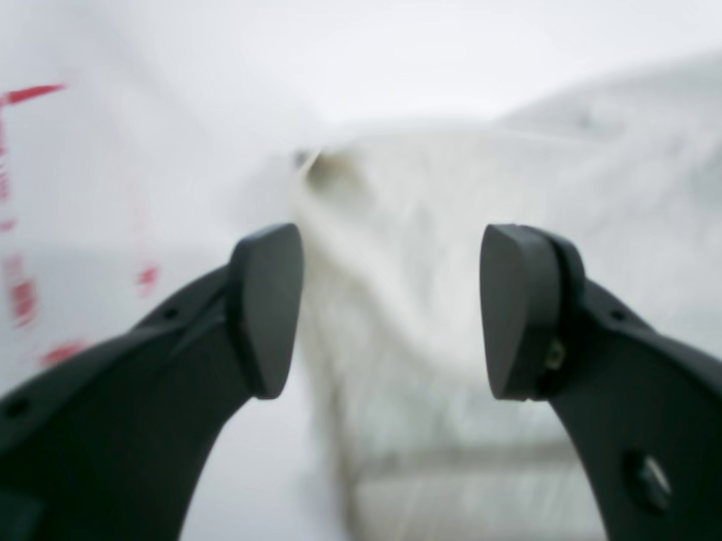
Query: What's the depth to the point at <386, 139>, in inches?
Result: around 8.0 inches
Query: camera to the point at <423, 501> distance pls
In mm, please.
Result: around 194 millimeters
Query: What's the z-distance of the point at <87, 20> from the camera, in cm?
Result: around 24.7 centimeters
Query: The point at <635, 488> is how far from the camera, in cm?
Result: around 6.6 centimeters
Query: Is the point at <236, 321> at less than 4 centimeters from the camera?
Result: no
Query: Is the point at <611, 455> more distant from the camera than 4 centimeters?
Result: yes
